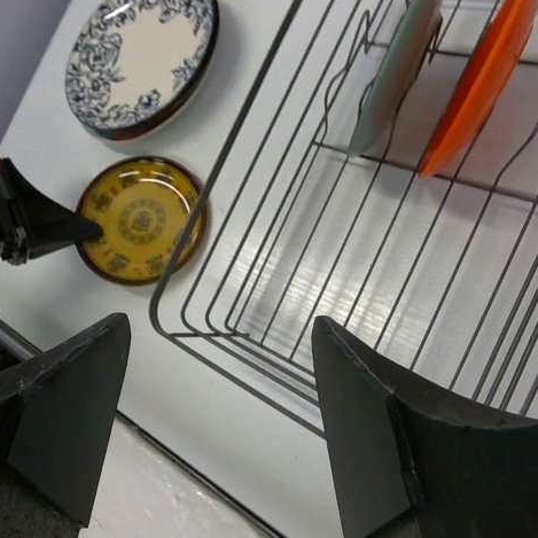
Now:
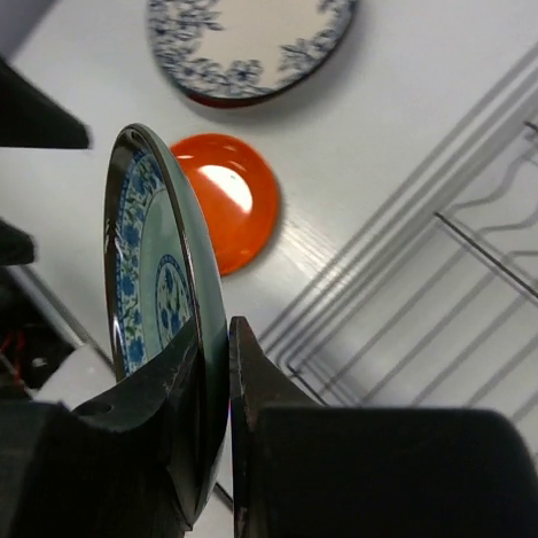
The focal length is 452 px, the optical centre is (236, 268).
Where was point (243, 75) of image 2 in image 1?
[147, 104]
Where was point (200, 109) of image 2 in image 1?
[123, 146]
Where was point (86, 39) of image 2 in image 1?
[35, 134]
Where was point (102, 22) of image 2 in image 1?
[45, 116]
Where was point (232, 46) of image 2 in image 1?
[135, 87]
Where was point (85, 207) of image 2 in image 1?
[53, 263]
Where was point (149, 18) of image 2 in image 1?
[68, 92]
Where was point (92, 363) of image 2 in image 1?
hidden
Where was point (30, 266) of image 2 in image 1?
[17, 332]
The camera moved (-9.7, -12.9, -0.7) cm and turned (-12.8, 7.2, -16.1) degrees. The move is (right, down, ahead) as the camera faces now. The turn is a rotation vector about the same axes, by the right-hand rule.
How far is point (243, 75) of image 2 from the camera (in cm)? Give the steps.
In image 1: (147, 104)
Lens distortion: small
Corrected for the turn = (147, 104) rotated by (12.8, -7.2, 16.1) degrees = (145, -60)
Parallax in y = -60 - 75 = -135 px
Pixels from centre = -60 - 268 = -328 px
Depth = (focal length * move down - pixels from centre * move ahead) / parallax = (452 * (-12.9) - (-328) * (-0.7)) / (-135) = (-5830.8 - 229.6) / (-135) = -6060.4 / (-135) = 44.9 cm
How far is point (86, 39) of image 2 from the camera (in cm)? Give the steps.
In image 1: (35, 134)
Lens distortion: small
Corrected for the turn = (35, 134) rotated by (12.8, -7.2, 16.1) degrees = (4, -71)
Parallax in y = -71 - 39 = -110 px
Pixels from centre = -71 - 268 = -339 px
Depth = (focal length * move down - pixels from centre * move ahead) / parallax = (452 * (-12.9) - (-339) * (-0.7)) / (-110) = (-5830.8 - 237.3) / (-110) = -6068.1 / (-110) = 55.2 cm
